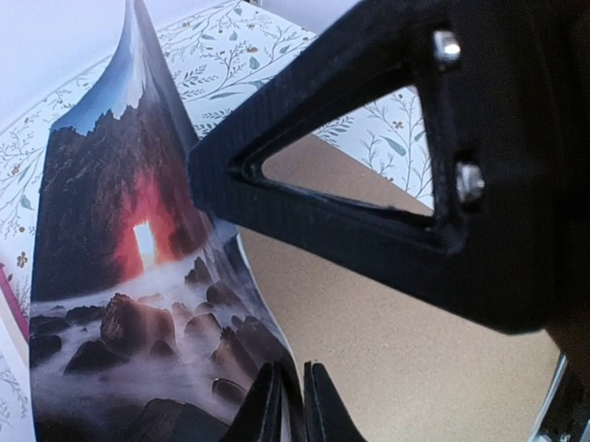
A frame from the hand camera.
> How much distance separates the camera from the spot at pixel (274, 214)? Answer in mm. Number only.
64
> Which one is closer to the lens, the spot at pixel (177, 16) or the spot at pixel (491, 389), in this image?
spot at pixel (491, 389)
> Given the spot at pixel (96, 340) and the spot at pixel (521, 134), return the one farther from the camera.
spot at pixel (96, 340)
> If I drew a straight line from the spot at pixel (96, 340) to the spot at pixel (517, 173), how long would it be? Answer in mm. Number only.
285
